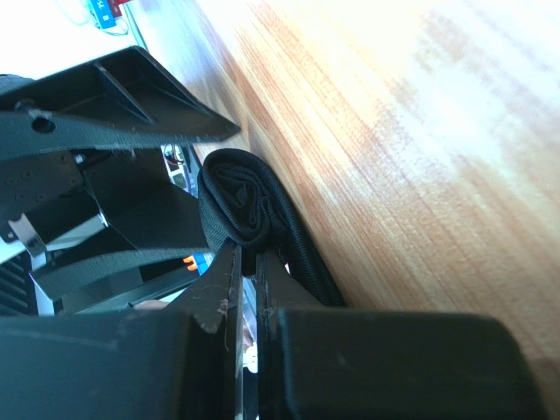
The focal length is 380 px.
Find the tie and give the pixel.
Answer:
(243, 196)

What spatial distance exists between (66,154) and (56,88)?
3.8cm

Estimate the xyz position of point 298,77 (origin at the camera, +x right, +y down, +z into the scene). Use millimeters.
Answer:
(4, -30, 85)

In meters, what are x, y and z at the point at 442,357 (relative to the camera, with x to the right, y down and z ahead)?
(0.014, 0.013, 0.033)

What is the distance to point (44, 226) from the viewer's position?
208 millimetres

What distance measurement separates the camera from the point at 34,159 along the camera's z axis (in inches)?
7.03

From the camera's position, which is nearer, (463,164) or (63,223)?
(463,164)

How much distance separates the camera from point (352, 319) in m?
0.04

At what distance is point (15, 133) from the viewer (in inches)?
5.88

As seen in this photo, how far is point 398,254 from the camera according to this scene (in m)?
0.07

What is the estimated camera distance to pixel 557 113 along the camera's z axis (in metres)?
0.04

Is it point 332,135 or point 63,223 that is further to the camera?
point 63,223

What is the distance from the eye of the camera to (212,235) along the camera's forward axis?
0.14 metres

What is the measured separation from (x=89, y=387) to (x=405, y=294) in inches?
2.48

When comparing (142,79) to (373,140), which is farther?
(142,79)

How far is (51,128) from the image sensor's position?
0.507ft

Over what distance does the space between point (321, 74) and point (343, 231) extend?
1.55 inches
